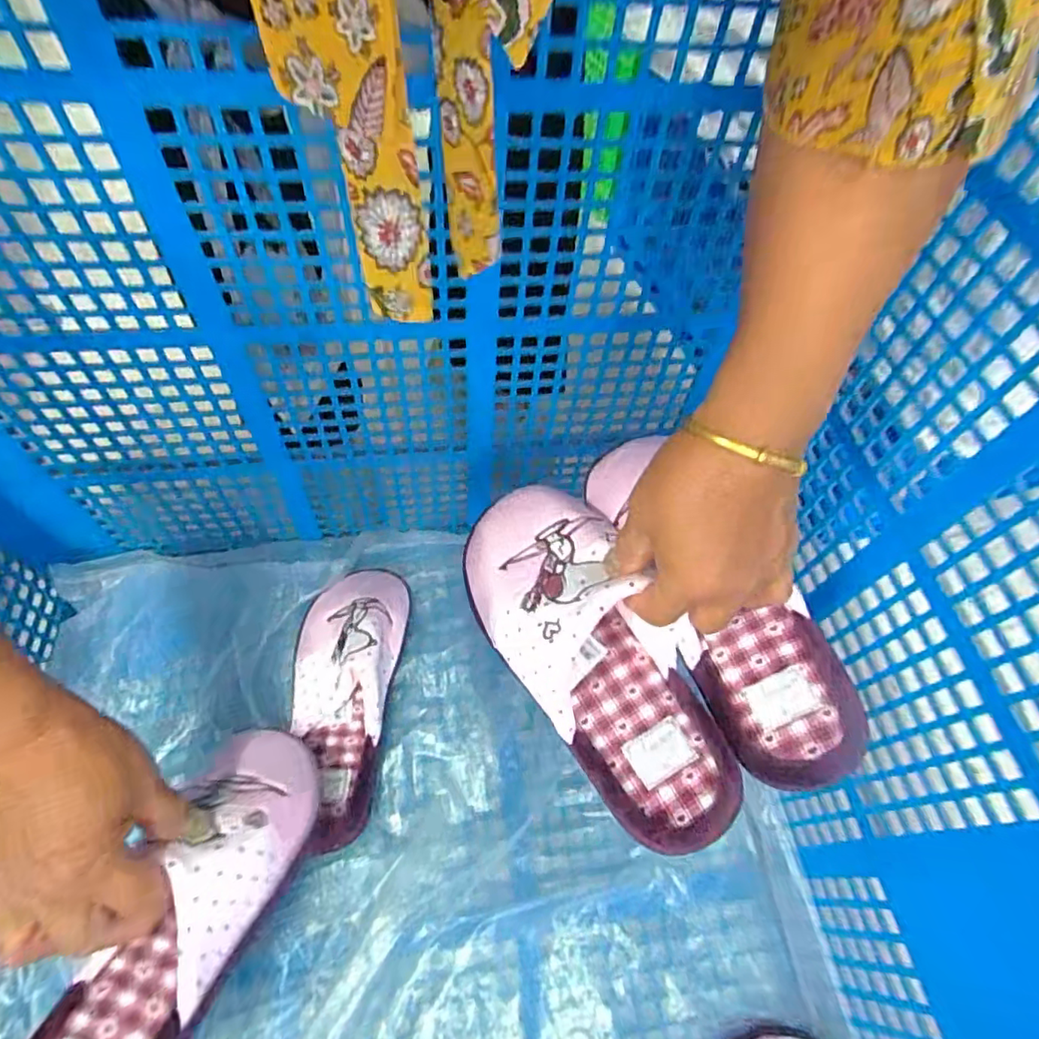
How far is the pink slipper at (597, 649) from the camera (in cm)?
34.9
